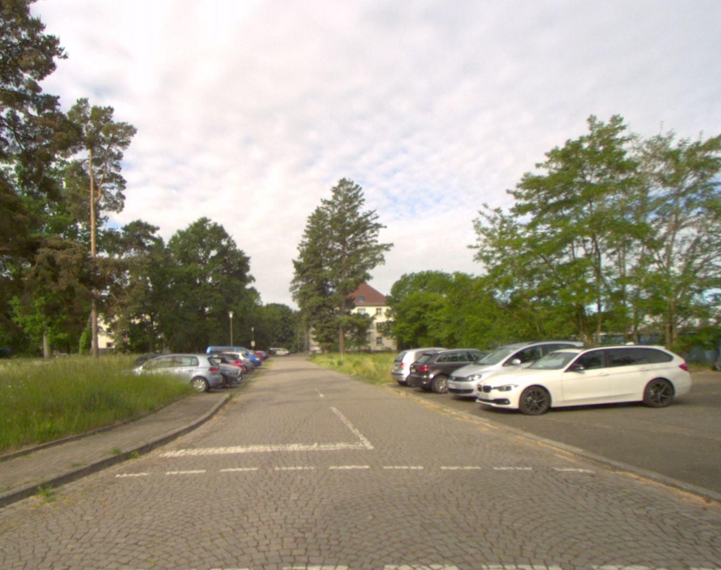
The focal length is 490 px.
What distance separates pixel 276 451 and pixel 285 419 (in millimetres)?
3639

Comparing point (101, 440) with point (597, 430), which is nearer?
point (101, 440)

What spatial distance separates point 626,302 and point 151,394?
793 inches

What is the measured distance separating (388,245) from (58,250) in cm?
6811

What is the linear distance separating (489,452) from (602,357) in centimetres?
534

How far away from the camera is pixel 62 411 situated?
8.13 meters

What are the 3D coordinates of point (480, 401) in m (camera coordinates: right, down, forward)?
(2.70, 2.81, 11.88)

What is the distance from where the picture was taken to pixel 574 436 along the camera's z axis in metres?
9.26

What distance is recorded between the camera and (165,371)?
45.5 feet

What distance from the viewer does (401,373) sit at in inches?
747

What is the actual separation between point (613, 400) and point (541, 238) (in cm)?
1246

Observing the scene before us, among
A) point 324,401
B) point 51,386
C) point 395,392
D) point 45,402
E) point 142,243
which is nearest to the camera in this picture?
point 45,402

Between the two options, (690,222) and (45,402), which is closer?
(45,402)

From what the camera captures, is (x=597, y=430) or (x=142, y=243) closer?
(x=597, y=430)

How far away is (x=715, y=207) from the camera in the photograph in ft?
72.2

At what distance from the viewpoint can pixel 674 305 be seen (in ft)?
75.4

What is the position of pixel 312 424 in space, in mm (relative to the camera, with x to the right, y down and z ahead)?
(-1106, 3036, 10260)

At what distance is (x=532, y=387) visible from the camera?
1118 centimetres

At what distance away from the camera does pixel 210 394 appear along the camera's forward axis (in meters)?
17.5

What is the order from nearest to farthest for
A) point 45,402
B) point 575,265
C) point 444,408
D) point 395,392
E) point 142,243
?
1. point 45,402
2. point 444,408
3. point 395,392
4. point 575,265
5. point 142,243

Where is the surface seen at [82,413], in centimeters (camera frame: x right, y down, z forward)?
(-544, 246, 851)

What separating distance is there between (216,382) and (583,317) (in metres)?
15.6

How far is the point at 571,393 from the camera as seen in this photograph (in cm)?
1132
